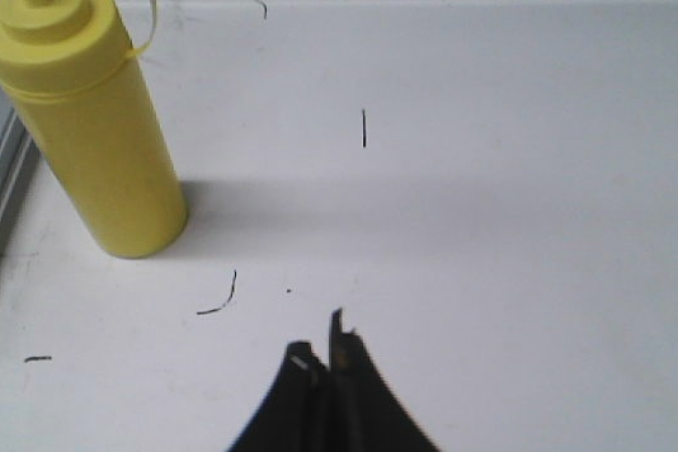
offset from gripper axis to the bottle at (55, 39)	Left: 11.6 centimeters, then up: 4.7 centimeters.
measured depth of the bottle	27.0 centimeters.
